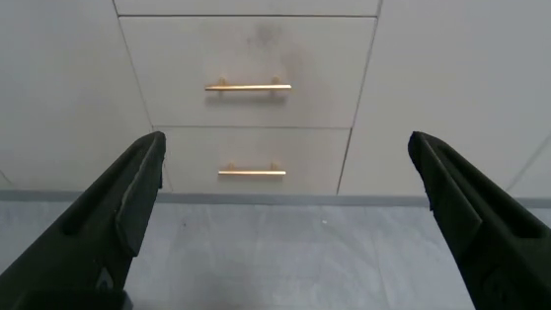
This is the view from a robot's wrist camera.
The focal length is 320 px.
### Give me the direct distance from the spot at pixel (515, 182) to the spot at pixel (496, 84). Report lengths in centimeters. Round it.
35 cm.

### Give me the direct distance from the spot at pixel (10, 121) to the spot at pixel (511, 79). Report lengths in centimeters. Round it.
100 cm.

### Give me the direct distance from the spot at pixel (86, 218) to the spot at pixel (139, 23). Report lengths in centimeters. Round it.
51 cm.

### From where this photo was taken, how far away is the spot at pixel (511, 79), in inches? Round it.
23 in.

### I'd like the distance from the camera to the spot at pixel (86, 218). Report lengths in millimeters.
82 mm.

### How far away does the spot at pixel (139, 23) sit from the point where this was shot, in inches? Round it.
20 in.

